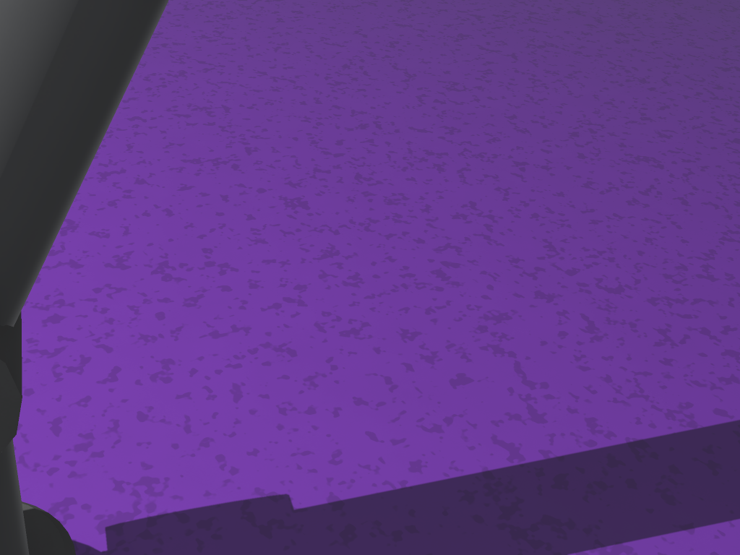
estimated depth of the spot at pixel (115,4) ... 0.254 metres
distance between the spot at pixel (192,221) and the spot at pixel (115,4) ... 0.442 metres
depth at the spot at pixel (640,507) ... 0.484 metres
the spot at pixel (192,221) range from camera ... 0.691 metres
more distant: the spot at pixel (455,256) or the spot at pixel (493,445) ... the spot at pixel (455,256)
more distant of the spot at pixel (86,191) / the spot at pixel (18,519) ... the spot at pixel (86,191)
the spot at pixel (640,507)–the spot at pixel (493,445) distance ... 0.081 metres
